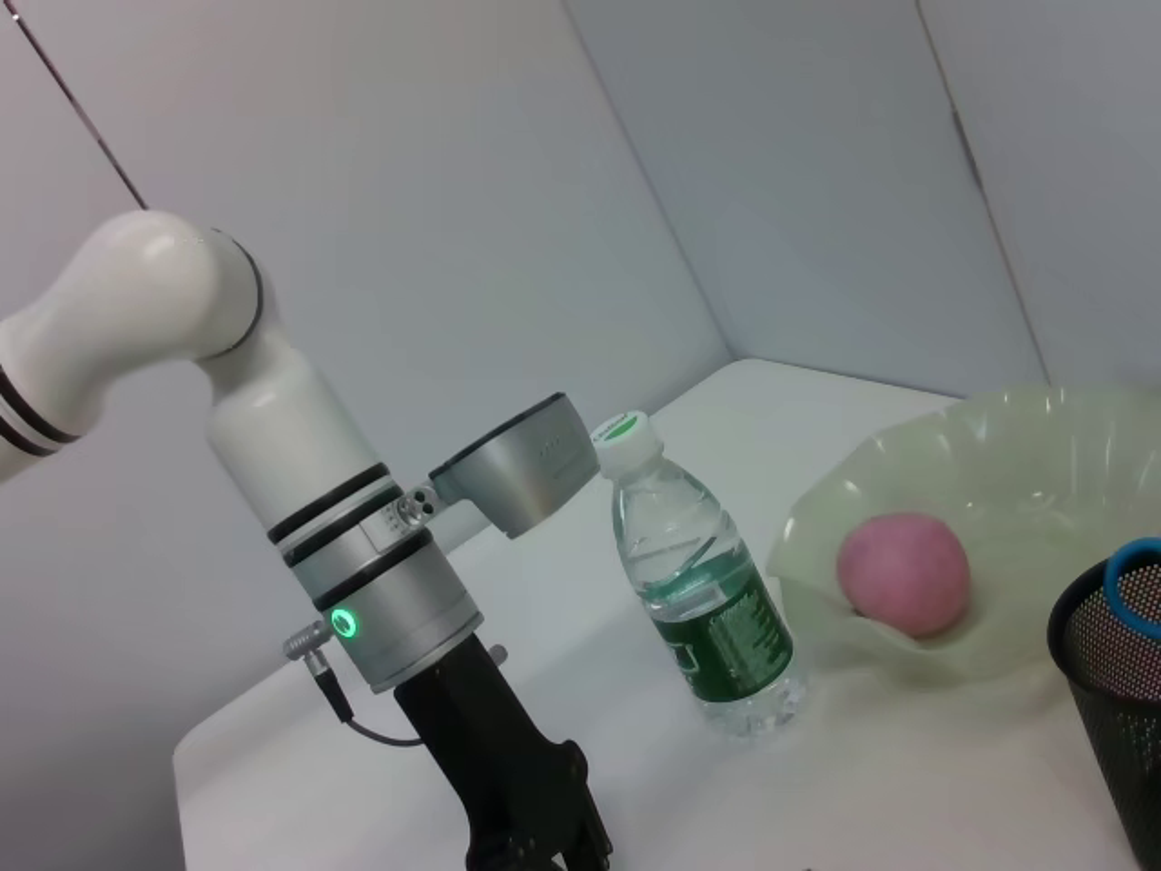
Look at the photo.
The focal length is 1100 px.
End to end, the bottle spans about 7.1 inches.
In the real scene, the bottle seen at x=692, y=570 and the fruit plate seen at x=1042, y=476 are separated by 8.6 inches, point to point.
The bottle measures 2.3 inches across.
